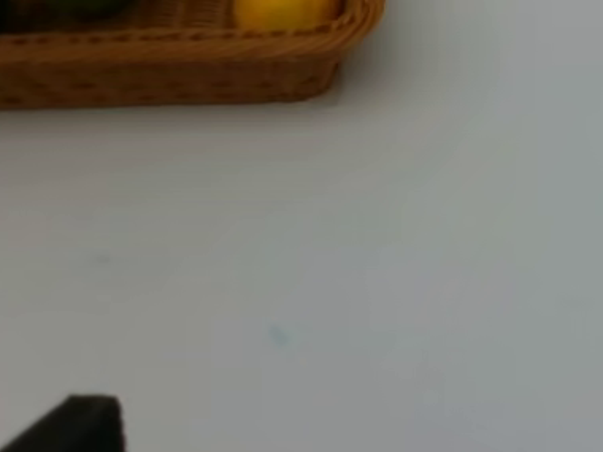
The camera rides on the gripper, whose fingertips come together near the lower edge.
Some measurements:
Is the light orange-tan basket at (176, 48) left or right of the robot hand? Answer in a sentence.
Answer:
Pretty sure it's left.
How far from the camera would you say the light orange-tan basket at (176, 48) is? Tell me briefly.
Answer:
Roughly 47.2 cm.
